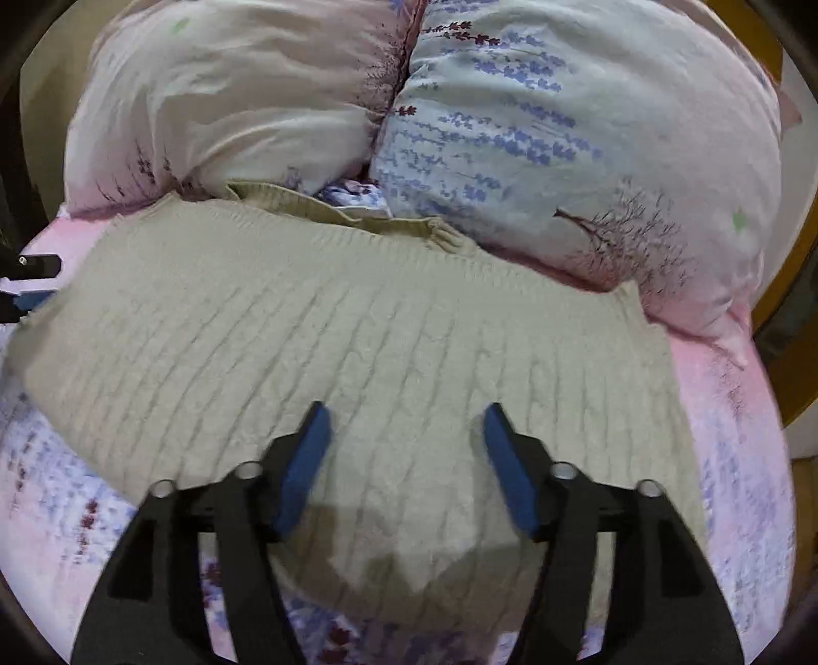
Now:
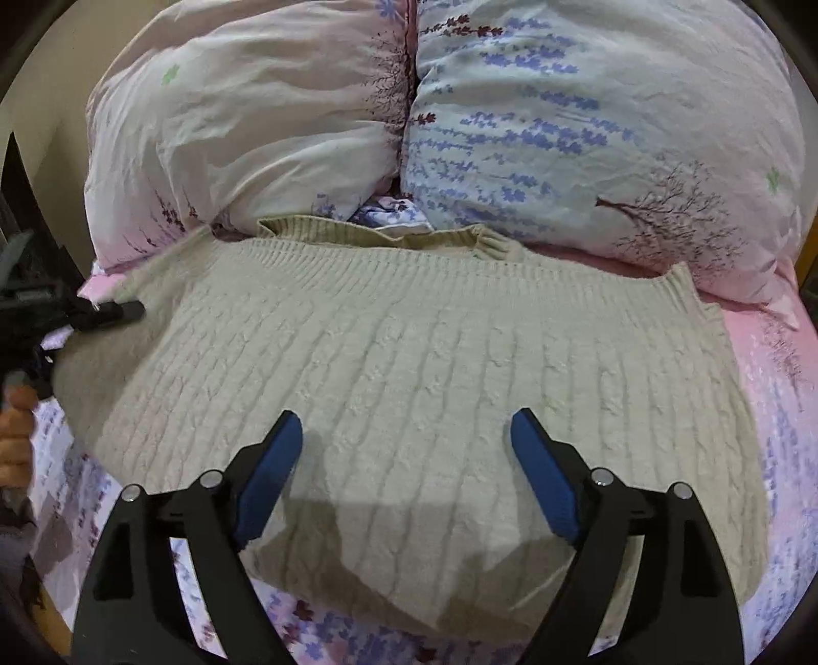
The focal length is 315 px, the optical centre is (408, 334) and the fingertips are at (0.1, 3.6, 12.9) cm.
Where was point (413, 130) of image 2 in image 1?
[392, 120]
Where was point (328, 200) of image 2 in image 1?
[298, 174]
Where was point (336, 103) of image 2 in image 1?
[326, 82]
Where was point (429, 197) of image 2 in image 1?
[394, 185]
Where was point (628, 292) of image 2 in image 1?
[577, 302]
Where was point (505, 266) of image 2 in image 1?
[464, 262]
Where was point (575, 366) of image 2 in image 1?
[523, 364]
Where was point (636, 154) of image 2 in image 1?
[602, 174]
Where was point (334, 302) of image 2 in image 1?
[298, 275]
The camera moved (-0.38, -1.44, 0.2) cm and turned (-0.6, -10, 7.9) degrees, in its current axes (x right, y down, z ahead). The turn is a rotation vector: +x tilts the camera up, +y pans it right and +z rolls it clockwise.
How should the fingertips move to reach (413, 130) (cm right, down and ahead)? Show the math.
In image 1: (392, 120)
Lens distortion: too large to triangulate
Depth by eye ≈ 20.9 cm
Right of the camera ≈ 0.4 cm
Down from the camera ≈ -16.0 cm
From the fingertips = (right, down, depth) - fingertips = (0.4, -16.0, 20.9) - (0.1, 3.6, 12.9) = (0.3, -19.6, 8.0) cm
Between the fingers? no
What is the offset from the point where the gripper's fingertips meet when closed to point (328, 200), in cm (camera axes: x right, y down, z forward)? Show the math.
In image 1: (298, 174)
Lens distortion: too large to triangulate
Depth by eye ≈ 23.2 cm
Right of the camera ≈ -6.4 cm
Down from the camera ≈ -10.8 cm
From the fingertips = (right, down, depth) - fingertips = (-6.4, -10.8, 23.2) - (0.1, 3.6, 12.9) = (-6.5, -14.4, 10.3) cm
Between the fingers? no
